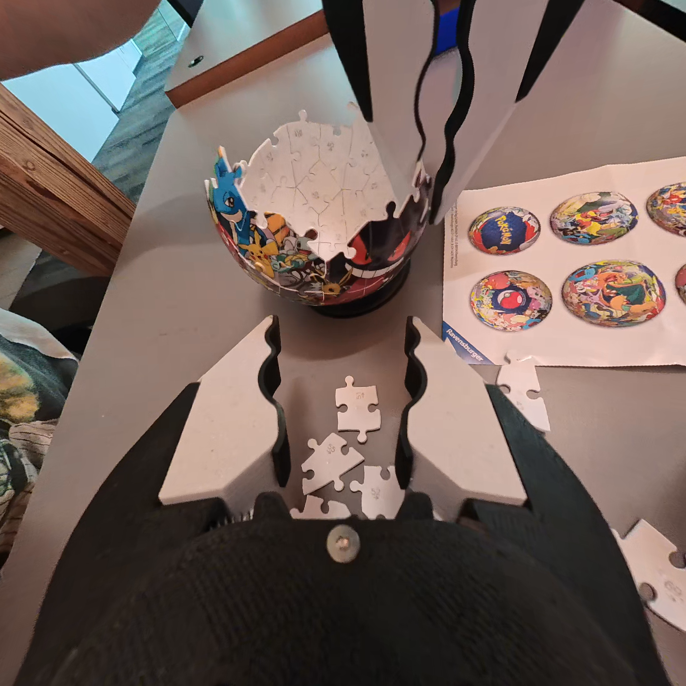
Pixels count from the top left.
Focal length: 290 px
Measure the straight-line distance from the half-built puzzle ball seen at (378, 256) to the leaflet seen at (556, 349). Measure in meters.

0.114 m.

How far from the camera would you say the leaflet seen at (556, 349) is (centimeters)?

16.1 cm.

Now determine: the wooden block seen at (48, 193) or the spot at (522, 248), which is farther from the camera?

The wooden block seen at (48, 193).

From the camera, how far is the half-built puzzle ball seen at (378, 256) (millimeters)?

141 mm.

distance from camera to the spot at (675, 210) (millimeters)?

175 mm.

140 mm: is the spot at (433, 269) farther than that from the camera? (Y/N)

Y.

